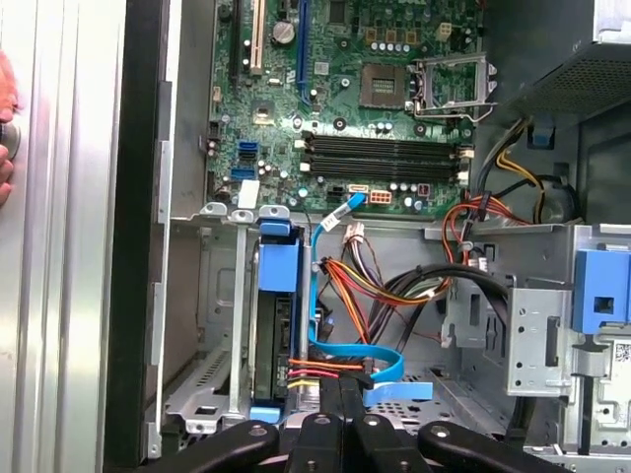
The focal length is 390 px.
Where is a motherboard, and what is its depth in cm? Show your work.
Position in the image: (318, 81)
Edge pixels: (211, 96), (460, 109)
Apparent size = √((460 - 211)² + (109 - 96)²) = 249 px
True size ≈ 22.9 cm
Depth = focal length × true size / apparent size = 390 × 22.9 / 249 = 35.9 cm
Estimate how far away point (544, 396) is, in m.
0.22
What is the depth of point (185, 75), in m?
0.30
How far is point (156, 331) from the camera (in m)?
0.21
